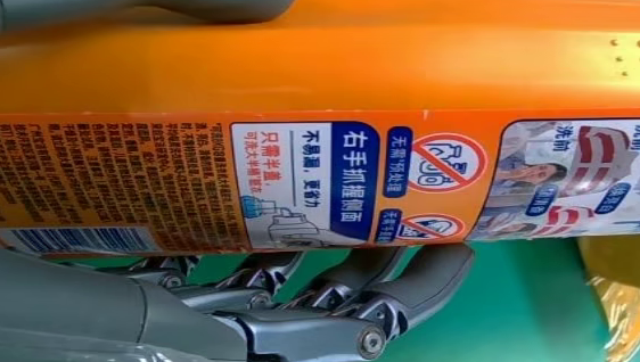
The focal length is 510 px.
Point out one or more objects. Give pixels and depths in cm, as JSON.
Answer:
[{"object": "bottle", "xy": [388, 148], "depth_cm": 10.7}]

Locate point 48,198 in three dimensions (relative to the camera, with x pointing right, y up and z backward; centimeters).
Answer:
(-5.9, -0.4, -11.2)

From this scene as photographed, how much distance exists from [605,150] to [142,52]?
0.099 meters

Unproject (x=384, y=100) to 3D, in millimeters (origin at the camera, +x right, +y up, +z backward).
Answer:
(13, 16, -102)

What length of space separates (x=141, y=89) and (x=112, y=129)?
10 millimetres

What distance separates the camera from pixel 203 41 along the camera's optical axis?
0.100 meters

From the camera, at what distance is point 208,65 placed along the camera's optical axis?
10.0 centimetres

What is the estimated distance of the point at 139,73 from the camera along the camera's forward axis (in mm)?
99

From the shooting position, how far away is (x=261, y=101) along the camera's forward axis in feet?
0.330

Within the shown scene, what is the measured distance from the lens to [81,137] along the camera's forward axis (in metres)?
0.102

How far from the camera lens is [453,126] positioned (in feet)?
0.344

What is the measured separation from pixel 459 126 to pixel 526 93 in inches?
0.59

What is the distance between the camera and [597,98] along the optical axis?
105 mm

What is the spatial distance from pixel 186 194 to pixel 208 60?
30 millimetres

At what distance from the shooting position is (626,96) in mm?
105
